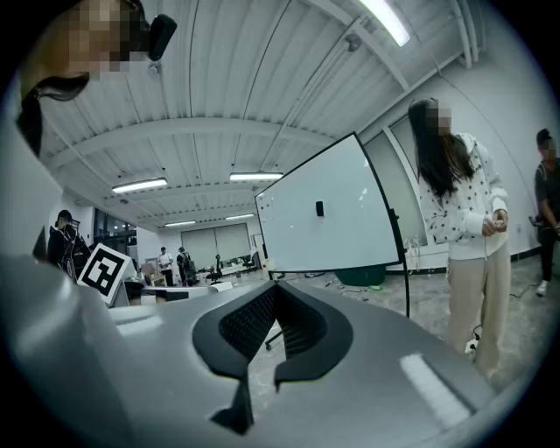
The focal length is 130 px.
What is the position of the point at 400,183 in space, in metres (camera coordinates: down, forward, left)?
(-0.597, 1.613, -1.898)

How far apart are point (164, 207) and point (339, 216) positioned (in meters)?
4.192

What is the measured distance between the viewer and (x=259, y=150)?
207.9 centimetres

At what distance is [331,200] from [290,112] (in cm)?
126.2

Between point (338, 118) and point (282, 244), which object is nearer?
point (282, 244)

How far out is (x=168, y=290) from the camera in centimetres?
12.9

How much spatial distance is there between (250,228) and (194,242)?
6.042 feet

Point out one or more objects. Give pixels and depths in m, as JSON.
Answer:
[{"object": "eraser", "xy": [319, 207], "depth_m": 0.846}, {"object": "board", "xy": [342, 228], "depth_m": 0.760}]

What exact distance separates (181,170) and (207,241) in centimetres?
242.9

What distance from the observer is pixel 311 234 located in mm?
914

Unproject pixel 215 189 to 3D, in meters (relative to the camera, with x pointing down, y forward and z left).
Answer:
(-0.716, 2.767, 1.456)

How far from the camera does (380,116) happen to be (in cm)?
151.1

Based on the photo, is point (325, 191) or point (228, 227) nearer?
point (325, 191)

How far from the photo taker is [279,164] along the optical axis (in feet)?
8.686

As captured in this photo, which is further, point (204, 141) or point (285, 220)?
point (204, 141)

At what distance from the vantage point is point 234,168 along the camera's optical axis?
2418 millimetres

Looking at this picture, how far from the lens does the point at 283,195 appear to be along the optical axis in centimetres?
107.7

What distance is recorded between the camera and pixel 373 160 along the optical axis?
1.914 metres
